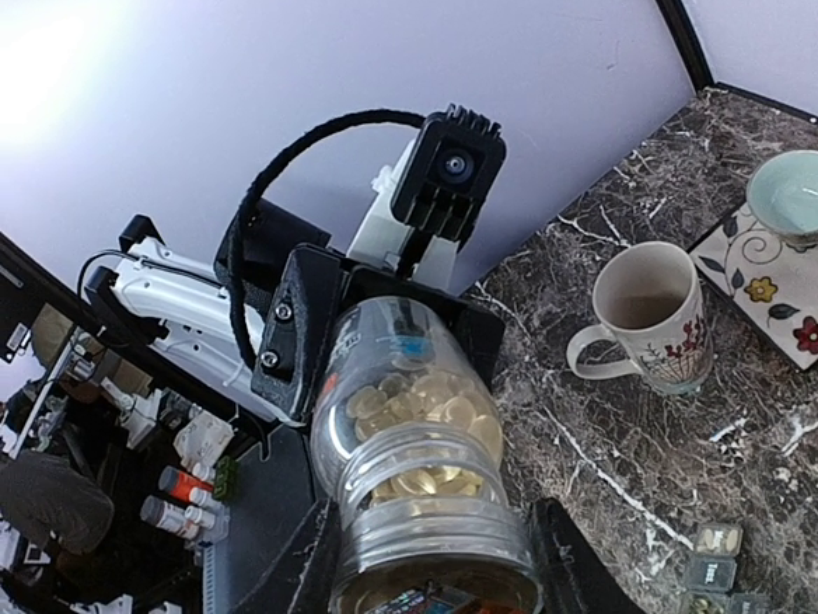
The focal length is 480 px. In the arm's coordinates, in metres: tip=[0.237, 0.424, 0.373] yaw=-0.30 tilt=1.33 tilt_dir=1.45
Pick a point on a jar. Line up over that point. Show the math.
Jar: at (406, 431)
Spot straight below the gripper: (436, 522)
Error right in the image ≈ 0.000 m
Error up in the image ≈ 0.018 m
Image right, in the arm's axes = (cos(yaw), sin(yaw)) = (cos(-0.30), sin(-0.30)) = (0.955, -0.296)
Image up, in the arm's axes = (-sin(yaw), cos(yaw)) = (0.296, 0.955)
Move = error right · image right + error up · image up = 0.000 · (0.955, -0.296) + 0.018 · (0.296, 0.955) = (0.005, 0.017) m
Target = tip + move = (0.237, 0.424) + (0.005, 0.017) = (0.242, 0.441) m
Distance to move = √(0.005² + 0.017²) = 0.018 m
Lined up already (within 0.02 m)? 0.018 < 0.02, so yes
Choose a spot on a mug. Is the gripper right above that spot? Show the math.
Mug: at (646, 297)
Spot straight below the gripper: (436, 522)
Error right in the image ≈ 0.048 m
Error up in the image ≈ 0.255 m
Image right, in the arm's axes = (cos(yaw), sin(yaw)) = (cos(-0.30), sin(-0.30)) = (0.955, -0.296)
Image up, in the arm's axes = (-sin(yaw), cos(yaw)) = (0.296, 0.955)
Move = error right · image right + error up · image up = 0.048 · (0.955, -0.296) + 0.255 · (0.296, 0.955) = (0.121, 0.229) m
Target = tip + move = (0.237, 0.424) + (0.121, 0.229) = (0.358, 0.653) m
Distance to move = √(0.121² + 0.229²) = 0.259 m
Lined up (within 0.02 m)? 0.259 ≥ 0.02, so no
